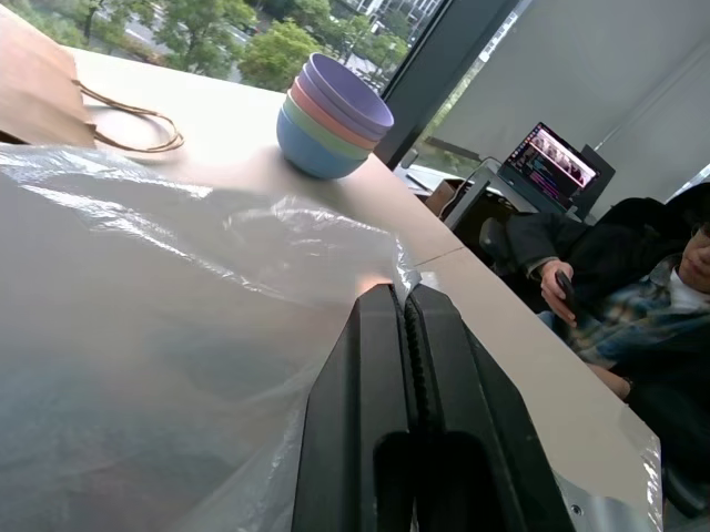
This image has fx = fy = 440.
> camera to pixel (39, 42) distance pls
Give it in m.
0.372
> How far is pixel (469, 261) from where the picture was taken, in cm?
65.6
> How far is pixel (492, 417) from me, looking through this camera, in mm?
61
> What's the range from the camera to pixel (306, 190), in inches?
20.2
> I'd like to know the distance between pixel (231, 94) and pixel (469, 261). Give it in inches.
16.0
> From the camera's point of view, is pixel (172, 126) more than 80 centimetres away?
no
